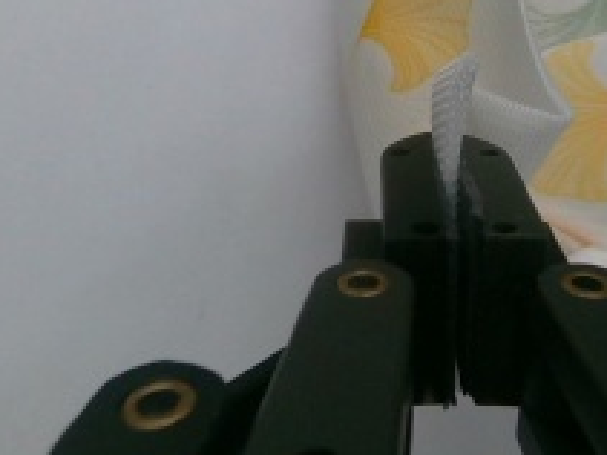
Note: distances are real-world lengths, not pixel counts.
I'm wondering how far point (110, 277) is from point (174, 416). 14.8 cm
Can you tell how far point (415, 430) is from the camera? 16.8 cm
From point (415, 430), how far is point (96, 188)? 13.3 cm
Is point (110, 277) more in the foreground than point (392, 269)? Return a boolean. False
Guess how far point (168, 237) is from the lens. 21.1 cm
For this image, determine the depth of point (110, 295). 20.1 cm
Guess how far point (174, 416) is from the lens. 6.4 cm
